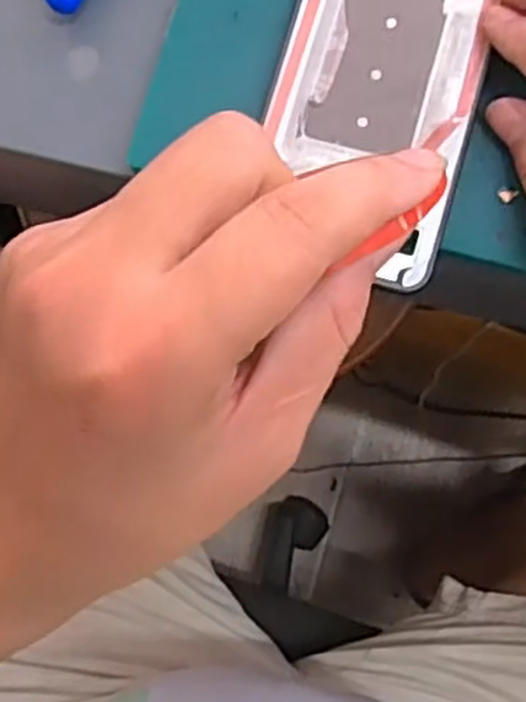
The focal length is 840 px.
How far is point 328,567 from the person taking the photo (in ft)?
3.324

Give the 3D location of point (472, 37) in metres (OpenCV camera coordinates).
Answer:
(0.079, -0.120, 0.319)

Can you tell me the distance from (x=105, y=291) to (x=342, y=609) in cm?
90.7

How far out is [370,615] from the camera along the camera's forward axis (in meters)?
1.019

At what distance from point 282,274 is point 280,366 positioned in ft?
0.127

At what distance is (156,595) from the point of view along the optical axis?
1.820 feet

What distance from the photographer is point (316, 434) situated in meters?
1.038

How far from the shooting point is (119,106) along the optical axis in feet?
1.136

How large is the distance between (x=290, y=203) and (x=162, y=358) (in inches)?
1.71

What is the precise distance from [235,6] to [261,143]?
0.172 m

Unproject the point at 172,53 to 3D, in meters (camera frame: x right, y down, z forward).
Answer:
(-0.037, -0.121, 0.334)

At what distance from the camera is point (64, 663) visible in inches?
20.61

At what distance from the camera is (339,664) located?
1.987 ft

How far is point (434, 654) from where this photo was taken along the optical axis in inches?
22.66

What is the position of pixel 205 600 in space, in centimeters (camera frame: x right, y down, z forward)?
(-4.1, 17.1, 58.4)

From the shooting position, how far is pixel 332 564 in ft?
3.329
